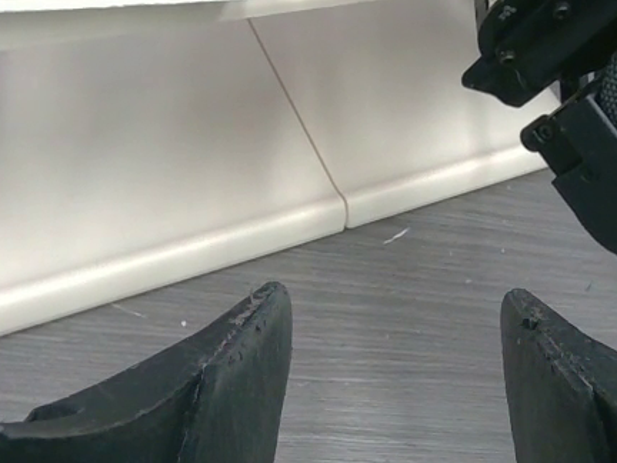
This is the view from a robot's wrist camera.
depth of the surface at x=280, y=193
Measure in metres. 0.427
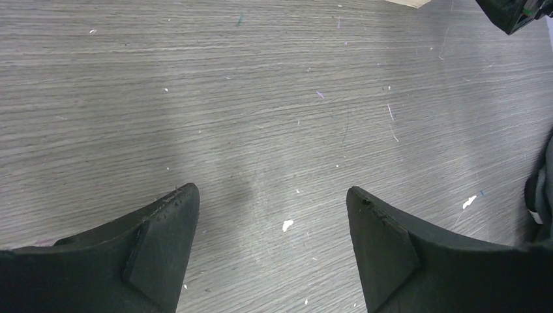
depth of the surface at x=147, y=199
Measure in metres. 0.178
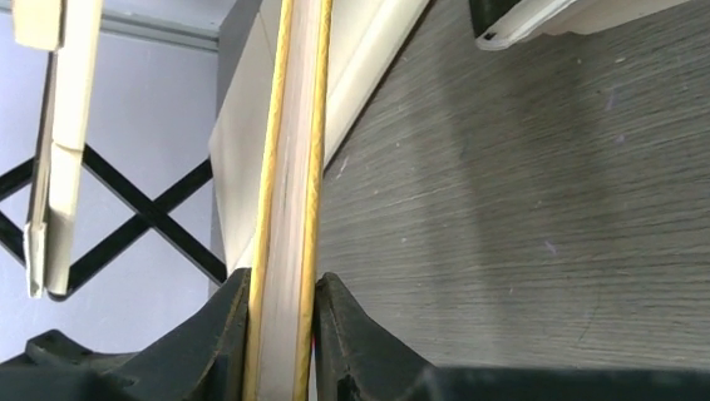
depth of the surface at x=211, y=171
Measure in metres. 0.791
